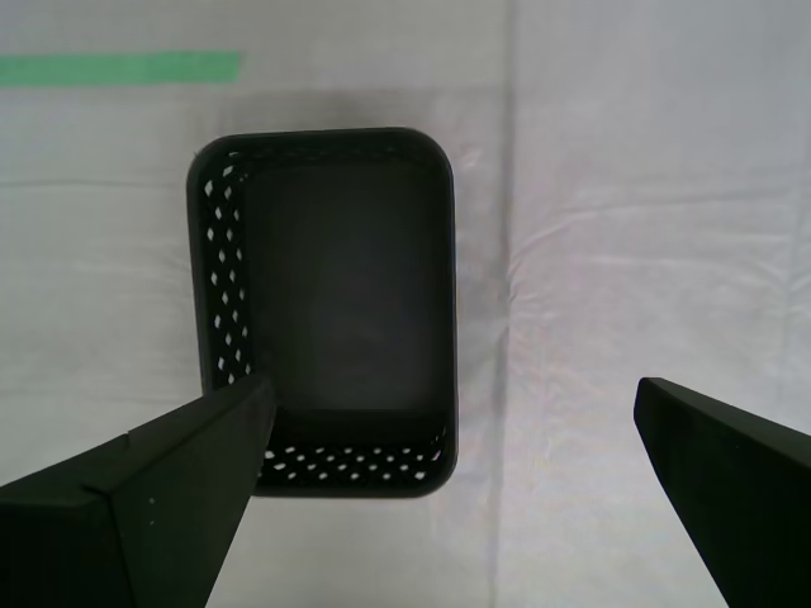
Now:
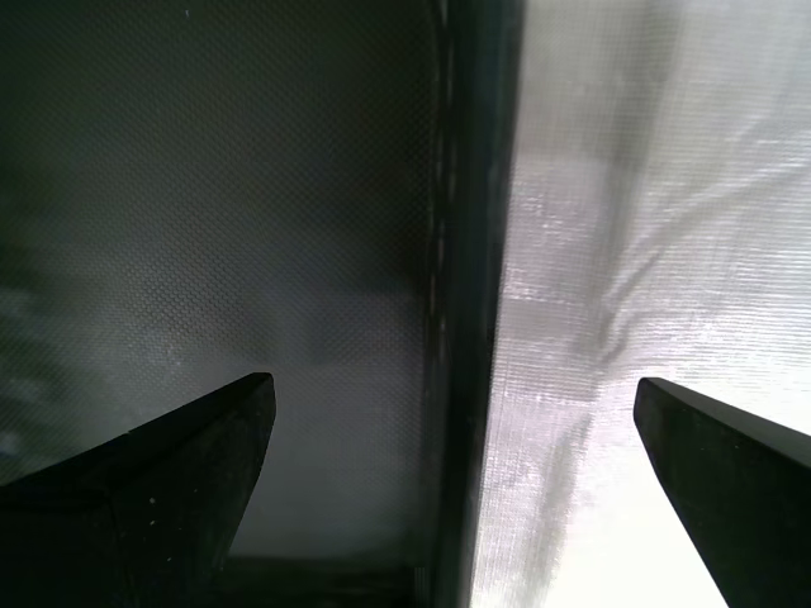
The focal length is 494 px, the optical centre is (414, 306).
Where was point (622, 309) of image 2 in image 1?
[515, 281]
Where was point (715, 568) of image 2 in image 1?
on the gripper
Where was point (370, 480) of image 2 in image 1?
[421, 365]
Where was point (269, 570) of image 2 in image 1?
[375, 419]
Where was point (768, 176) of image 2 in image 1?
[557, 229]
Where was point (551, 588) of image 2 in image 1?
[507, 421]
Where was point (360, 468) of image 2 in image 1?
[417, 359]
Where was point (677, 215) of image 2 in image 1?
[528, 245]
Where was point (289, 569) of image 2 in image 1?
[385, 417]
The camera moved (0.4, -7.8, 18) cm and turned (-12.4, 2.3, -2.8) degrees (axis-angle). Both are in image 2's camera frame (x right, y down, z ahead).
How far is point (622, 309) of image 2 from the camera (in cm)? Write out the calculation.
Match in image 1: (515, 281)
Lens distortion: small
Without the rotation = (515, 281) rotated by (12.4, -2.3, 2.8) degrees = (501, 176)
Disparity in y = 176 − 309 = -133 px
Pixels from centre = 176 − 306 = -130 px
Depth = (focal length × move down − pixels from centre × move ahead) ÷ disparity = (494 × (-7.8) − (-130) × 18) ÷ (-133) = (-3853.2 − (-2340)) ÷ (-133) = -1513.2 ÷ (-133) = 11.4 cm
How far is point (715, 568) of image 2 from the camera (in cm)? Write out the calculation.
Match in image 1: it moves with the camera, so can't triangulate
Estimated depth ≈ 8.3 cm
